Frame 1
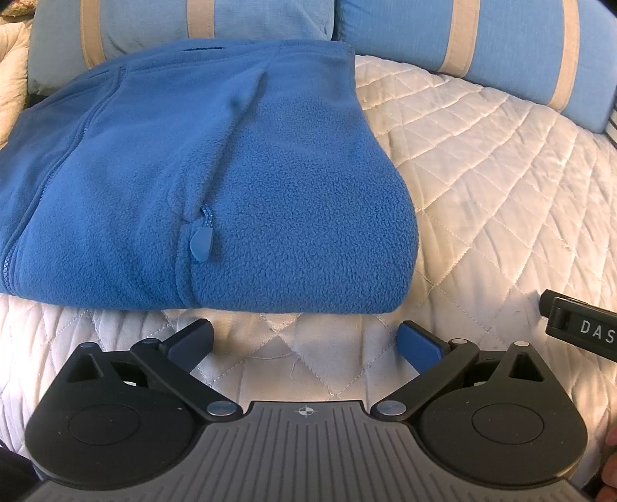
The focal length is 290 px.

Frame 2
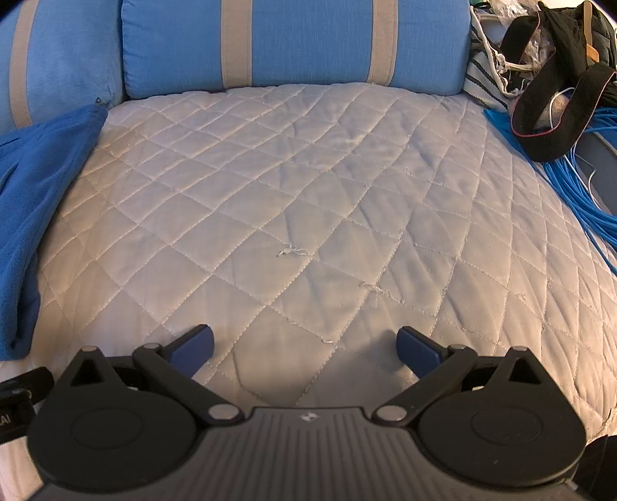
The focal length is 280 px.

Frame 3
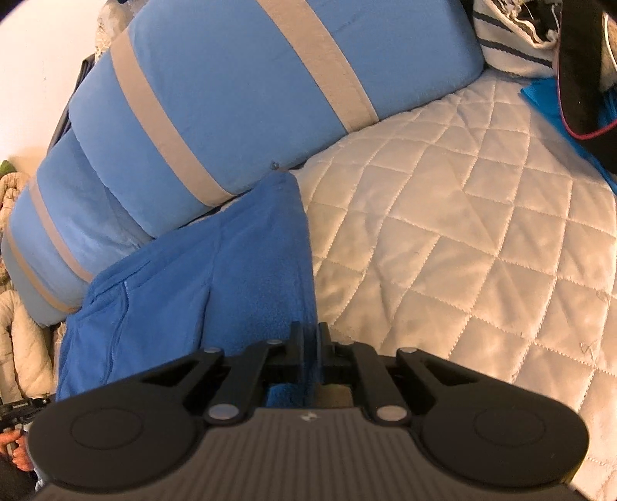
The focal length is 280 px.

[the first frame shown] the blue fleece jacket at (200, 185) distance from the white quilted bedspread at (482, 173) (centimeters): 19.0
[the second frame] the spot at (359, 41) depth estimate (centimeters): 35.5
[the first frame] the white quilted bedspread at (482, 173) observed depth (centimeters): 17.8
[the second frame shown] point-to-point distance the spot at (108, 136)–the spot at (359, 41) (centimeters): 40.0
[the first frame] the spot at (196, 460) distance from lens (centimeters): 4.3
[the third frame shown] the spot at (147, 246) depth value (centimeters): 35.1
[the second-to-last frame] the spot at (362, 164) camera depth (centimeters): 26.8
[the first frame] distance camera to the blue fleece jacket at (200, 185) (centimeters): 12.2
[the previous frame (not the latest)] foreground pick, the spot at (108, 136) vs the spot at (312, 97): spot at (108, 136)
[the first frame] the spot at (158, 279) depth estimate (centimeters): 11.3
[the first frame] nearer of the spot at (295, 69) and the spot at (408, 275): spot at (408, 275)
